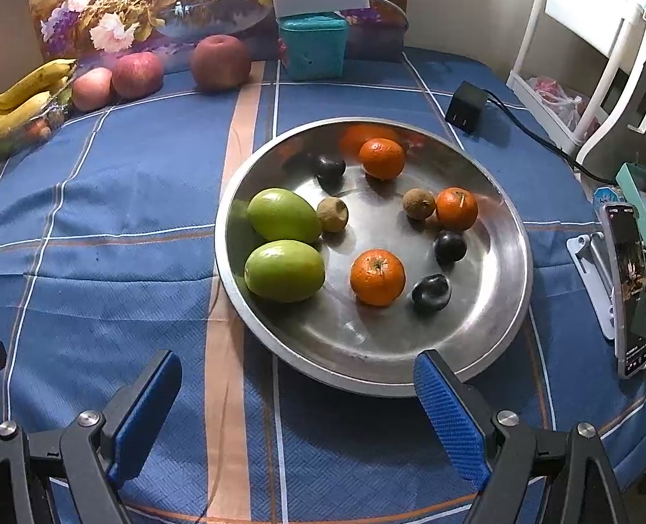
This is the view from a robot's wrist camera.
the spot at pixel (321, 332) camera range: 202 millimetres
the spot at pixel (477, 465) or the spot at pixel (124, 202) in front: the spot at pixel (477, 465)
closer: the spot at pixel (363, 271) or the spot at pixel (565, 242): the spot at pixel (363, 271)
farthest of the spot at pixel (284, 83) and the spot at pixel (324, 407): the spot at pixel (284, 83)
